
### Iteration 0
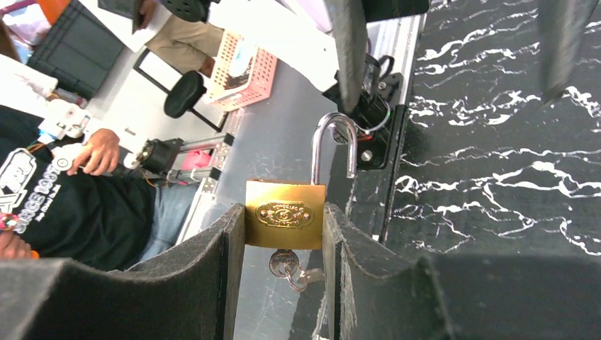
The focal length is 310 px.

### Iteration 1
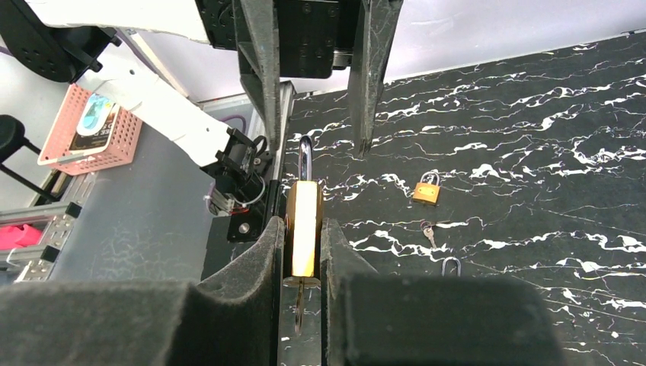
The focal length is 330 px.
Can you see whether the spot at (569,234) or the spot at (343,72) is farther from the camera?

spot at (343,72)

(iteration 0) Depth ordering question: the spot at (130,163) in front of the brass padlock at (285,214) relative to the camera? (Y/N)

N

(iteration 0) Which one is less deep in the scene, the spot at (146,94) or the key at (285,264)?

key at (285,264)

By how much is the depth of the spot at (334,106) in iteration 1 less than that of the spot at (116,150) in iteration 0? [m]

0.231

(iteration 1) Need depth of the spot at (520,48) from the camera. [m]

0.656

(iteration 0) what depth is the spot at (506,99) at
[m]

0.426

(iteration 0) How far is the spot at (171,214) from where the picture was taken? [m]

1.026

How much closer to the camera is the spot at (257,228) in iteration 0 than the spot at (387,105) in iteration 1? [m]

0.524

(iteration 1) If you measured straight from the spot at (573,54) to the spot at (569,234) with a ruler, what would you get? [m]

0.370

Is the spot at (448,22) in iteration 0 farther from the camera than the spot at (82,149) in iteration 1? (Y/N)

N

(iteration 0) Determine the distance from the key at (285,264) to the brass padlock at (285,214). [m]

0.029

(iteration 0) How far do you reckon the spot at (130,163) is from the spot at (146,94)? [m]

1.264

